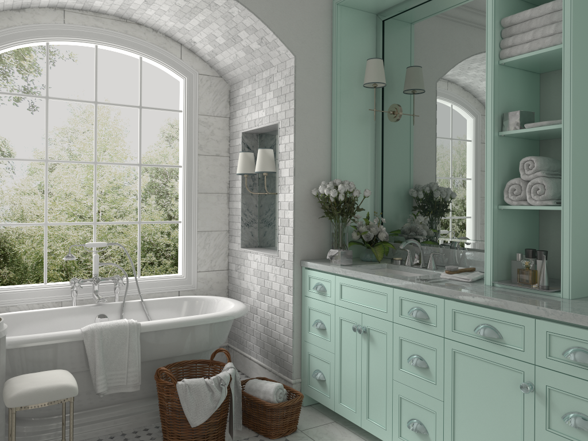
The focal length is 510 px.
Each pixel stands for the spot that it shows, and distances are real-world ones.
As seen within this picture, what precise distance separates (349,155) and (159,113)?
21.3 feet

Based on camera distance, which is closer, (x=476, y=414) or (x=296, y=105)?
(x=476, y=414)

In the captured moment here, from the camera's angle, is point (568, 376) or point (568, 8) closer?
point (568, 376)

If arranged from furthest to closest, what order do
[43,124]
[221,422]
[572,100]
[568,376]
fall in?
[43,124] > [221,422] > [572,100] > [568,376]

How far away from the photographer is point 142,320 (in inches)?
168

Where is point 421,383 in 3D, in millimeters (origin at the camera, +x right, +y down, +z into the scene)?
(731, 1058, 2923)

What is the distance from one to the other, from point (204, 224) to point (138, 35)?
1.81 m

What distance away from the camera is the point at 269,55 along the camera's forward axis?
13.7 ft

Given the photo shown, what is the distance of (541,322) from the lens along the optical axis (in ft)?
7.56

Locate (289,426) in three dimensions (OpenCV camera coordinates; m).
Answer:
(-0.03, 1.56, 3.49)

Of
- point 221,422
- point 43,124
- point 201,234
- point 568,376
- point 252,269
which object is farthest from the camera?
point 43,124

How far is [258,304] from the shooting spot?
4.48 metres

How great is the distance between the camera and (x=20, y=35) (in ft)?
13.3

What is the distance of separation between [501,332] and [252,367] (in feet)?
8.70

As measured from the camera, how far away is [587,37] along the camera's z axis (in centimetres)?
255

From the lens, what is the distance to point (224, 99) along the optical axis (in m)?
4.99

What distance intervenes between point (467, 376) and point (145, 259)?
794cm

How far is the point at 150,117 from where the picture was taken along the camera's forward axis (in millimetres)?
9713

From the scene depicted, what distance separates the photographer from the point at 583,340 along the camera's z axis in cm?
214

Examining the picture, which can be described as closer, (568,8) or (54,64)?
(568,8)

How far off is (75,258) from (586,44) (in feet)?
12.4

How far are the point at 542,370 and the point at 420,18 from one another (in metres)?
2.72

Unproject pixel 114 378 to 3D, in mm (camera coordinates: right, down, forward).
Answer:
(-1177, 1174, 3336)
